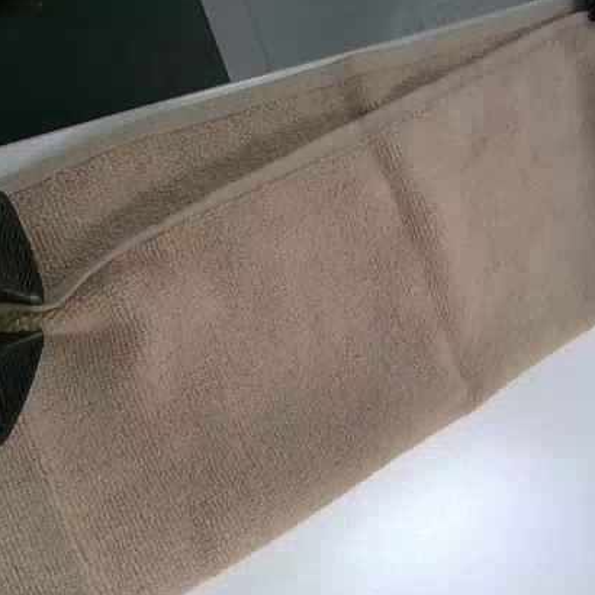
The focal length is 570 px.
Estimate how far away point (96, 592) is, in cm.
21.4
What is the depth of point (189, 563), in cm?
22.6
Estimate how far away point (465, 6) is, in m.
1.32
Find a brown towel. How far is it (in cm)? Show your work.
Location: (304, 267)
Edge pixels: (115, 133), (289, 526)
Apparent size = √((289 − 115)² + (526 − 133)²) = 430 px
Physical size ≈ 17.7 cm
Depth = focal length × physical size ÷ apparent size = 570 × 17.7 ÷ 430 = 23.5 cm
